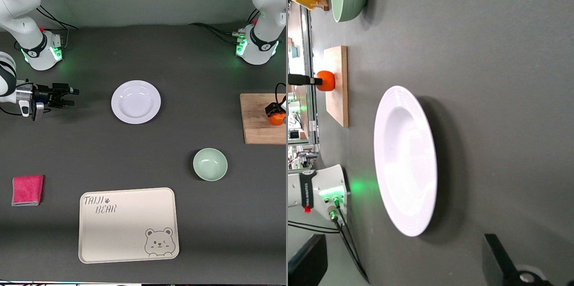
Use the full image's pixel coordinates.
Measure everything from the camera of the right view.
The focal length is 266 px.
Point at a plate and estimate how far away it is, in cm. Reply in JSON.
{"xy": [404, 161], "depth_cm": 43.4}
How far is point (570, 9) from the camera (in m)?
0.182
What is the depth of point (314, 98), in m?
1.886
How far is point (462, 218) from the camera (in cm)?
31.9
